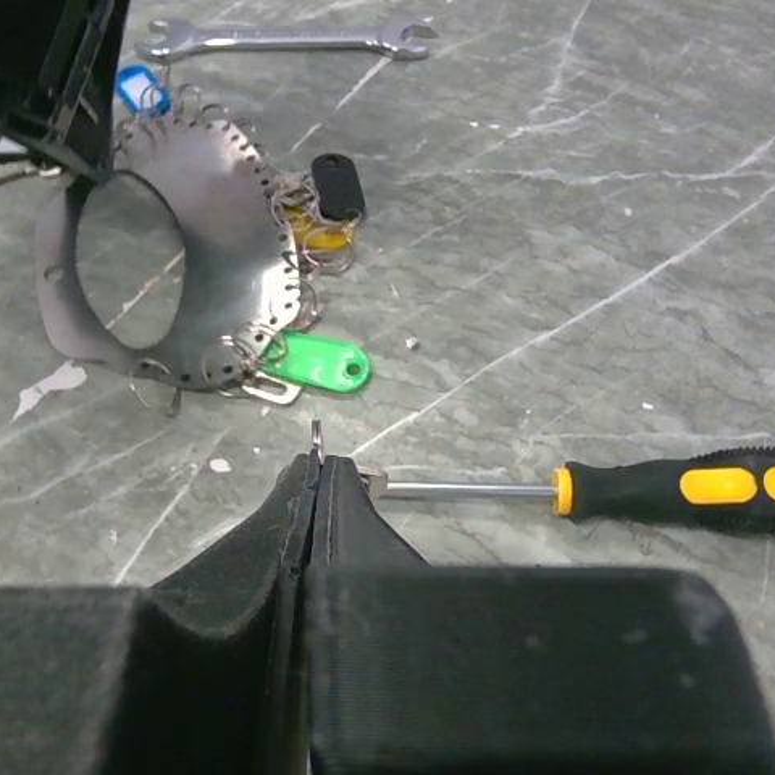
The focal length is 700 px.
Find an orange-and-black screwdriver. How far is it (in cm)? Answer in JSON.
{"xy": [737, 491], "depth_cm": 23.5}
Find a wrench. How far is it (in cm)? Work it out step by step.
Location: (385, 39)
Endpoints: (142, 40), (436, 36)
Apparent size = √((436 - 142)² + (40 - 36)²) = 294 px
Physical size ≈ 17.4 cm
Distance from the camera = focal length × physical size / apparent size = 700 × 17.4 / 294 = 41.4 cm
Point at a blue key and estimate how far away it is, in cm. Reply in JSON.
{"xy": [142, 96], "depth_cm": 37.2}
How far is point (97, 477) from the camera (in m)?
0.27
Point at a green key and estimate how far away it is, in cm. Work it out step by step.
Location: (314, 362)
Endpoints: (267, 351), (368, 373)
Apparent size = √((368 - 267)² + (373 - 351)²) = 103 px
Physical size ≈ 4.3 cm
Distance from the camera = focal length × physical size / apparent size = 700 × 4.3 / 103 = 29.2 cm
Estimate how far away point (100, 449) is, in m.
0.28
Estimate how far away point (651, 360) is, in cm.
29.3
